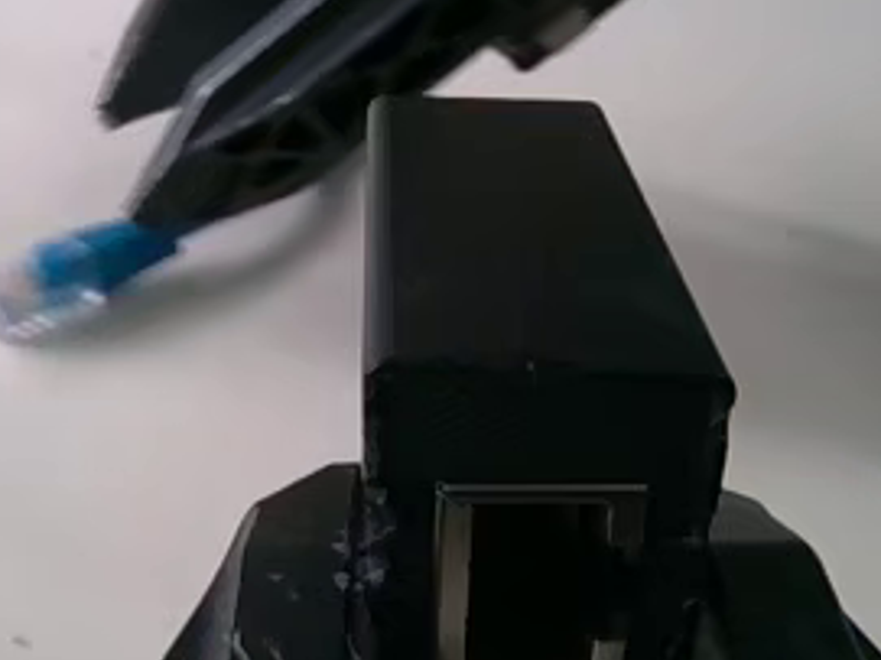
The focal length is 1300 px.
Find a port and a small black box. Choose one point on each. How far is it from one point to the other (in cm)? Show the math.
Port: pixel (534, 560), depth ≈ 7.7 cm
Small black box: pixel (547, 391), depth ≈ 7.4 cm
Offset across the image ≈ 1.0 cm
Depth offset = 7.7 − 7.4 = 0.3 cm
Straight-line distance = √(offset across the image² + depth offset²) = √(1.0² + 0.3²) = 1.0 cm
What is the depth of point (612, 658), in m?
0.078
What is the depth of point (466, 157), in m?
0.103
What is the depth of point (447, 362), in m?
0.074
